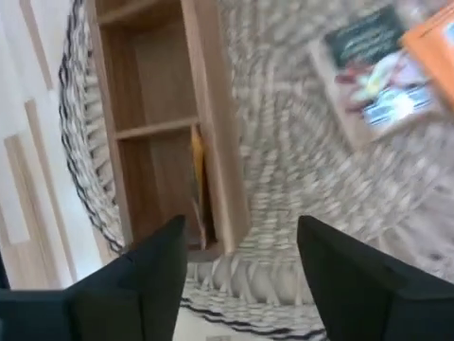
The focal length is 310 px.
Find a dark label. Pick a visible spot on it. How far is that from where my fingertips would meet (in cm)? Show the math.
Where the fingertips would meet: at (243, 224), depth ≈ 10.9 cm
Dark label: at (362, 42), depth ≈ 19.0 cm
Ahead = object depth - fingertip depth = 19.0 - 10.9 = 8.1 cm
Right of the fingertips ≈ 8.2 cm
Down from the fingertips ≈ -9.9 cm
Distance = sqrt(ahead^2 + right^2 + down^2) = sqrt(8.1^2 + 8.2^2 + (-9.9)^2) = 15.2 cm
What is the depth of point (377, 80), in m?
0.19
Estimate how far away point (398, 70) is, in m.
0.18
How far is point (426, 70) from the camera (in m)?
0.18
